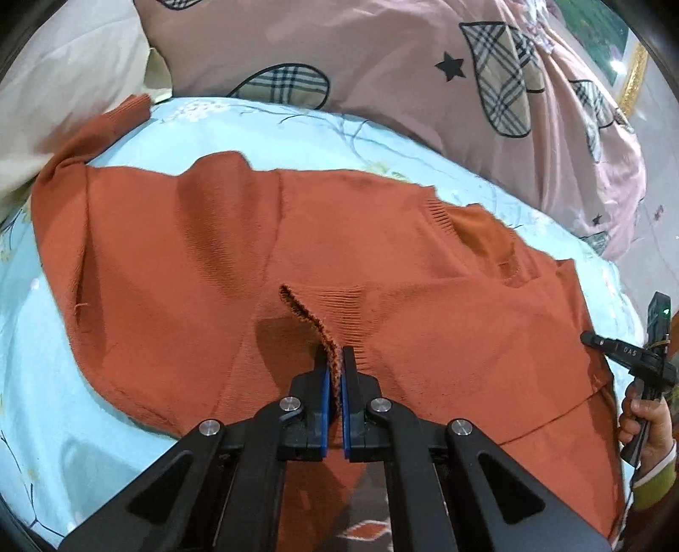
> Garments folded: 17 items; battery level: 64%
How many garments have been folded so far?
17 garments have been folded so far.
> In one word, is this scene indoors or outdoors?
Indoors
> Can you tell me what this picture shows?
A black two-fingered gripper is holding a fold of a rust-orange knitted garment spread over light blue fabric, with a hand holding a black device at the right.
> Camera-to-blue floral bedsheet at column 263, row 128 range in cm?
Around 25.0 cm.
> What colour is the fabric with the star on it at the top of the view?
It is a dusty pink.
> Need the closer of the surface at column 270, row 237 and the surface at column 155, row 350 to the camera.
The surface at column 155, row 350.
